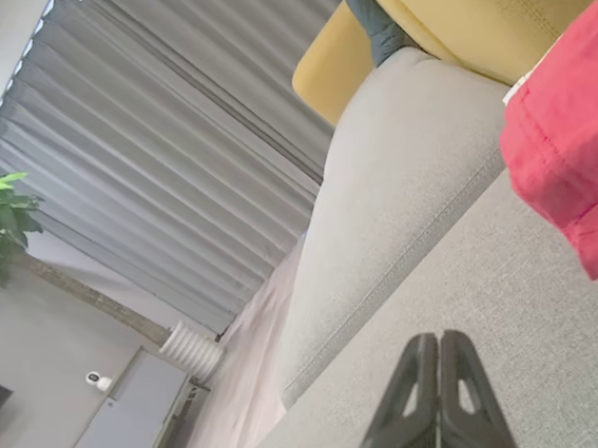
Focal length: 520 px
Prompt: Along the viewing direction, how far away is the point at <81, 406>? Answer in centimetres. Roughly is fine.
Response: about 317 cm

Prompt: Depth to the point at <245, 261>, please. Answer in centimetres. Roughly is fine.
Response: about 426 cm

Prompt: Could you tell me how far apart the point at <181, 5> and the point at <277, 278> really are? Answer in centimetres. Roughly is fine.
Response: about 182 cm

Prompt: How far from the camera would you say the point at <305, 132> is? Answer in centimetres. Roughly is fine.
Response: about 388 cm

